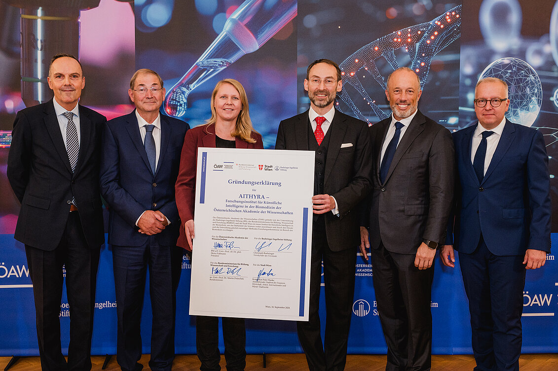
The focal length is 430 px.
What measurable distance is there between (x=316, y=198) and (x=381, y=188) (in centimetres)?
46

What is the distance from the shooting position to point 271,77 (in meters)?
3.46

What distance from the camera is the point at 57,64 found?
280 centimetres

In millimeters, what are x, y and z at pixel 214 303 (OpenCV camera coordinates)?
(-394, 720, 2652)

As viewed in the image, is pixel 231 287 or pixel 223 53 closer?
pixel 231 287

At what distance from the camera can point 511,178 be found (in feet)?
8.74

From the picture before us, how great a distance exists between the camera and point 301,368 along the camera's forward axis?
3344 millimetres

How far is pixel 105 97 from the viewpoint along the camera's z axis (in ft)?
11.2

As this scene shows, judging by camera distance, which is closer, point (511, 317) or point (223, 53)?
point (511, 317)

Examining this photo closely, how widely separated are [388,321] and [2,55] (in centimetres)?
348

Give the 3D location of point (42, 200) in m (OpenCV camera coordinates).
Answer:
(-1.50, 0.10, 2.73)

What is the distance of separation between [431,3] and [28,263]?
351cm

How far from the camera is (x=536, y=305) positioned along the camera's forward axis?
363 centimetres

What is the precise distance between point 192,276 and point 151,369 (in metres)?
0.85

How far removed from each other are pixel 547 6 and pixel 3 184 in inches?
180

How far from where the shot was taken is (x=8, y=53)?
10.9 feet

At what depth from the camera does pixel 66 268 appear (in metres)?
2.84

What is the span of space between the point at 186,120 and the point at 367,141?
1.50 m

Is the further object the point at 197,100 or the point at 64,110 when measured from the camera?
the point at 197,100

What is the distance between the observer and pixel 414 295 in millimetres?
2750

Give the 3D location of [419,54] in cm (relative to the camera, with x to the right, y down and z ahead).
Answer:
(113, -105, 348)
